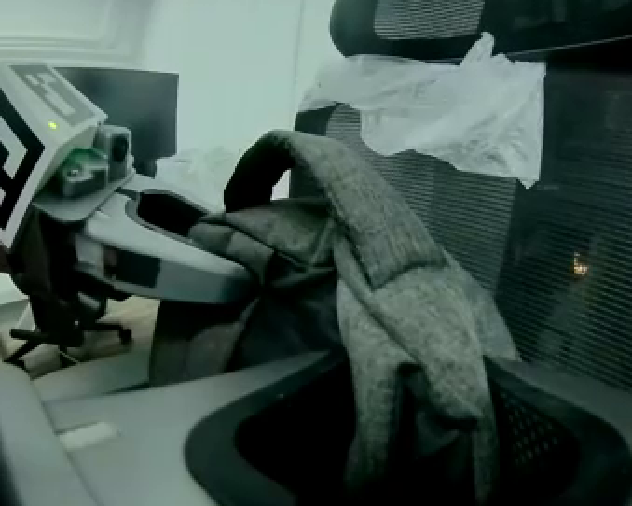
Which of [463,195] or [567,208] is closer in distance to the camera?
[567,208]

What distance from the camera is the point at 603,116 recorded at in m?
0.105

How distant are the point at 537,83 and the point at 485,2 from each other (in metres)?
0.116

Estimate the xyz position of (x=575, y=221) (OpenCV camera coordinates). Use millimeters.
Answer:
(160, -17, 127)

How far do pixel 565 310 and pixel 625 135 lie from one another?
12.5 centimetres

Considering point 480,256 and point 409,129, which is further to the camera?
point 409,129

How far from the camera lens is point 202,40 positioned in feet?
3.996

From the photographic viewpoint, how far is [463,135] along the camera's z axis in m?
0.181

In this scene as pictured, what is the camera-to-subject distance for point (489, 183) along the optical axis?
17.2cm

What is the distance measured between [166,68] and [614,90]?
185.9 cm

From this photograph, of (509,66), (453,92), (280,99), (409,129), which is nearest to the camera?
(509,66)

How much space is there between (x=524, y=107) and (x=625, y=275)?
13.6 centimetres

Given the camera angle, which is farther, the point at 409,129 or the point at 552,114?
the point at 409,129

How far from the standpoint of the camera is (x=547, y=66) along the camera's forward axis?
5.22 inches

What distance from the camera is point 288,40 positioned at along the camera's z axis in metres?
0.692

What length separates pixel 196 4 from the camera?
50.77 inches

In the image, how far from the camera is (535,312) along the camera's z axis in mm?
153

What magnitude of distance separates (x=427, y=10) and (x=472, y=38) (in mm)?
68

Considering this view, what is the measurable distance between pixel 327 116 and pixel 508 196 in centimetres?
24.2

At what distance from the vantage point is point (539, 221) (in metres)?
0.147

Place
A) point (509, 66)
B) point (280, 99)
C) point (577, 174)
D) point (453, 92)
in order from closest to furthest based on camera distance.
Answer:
point (577, 174)
point (509, 66)
point (453, 92)
point (280, 99)

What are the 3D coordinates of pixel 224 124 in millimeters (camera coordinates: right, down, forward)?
(-383, -491, 1092)

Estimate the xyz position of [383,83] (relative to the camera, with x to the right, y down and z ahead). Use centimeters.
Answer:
(5.8, -17.0, 24.9)
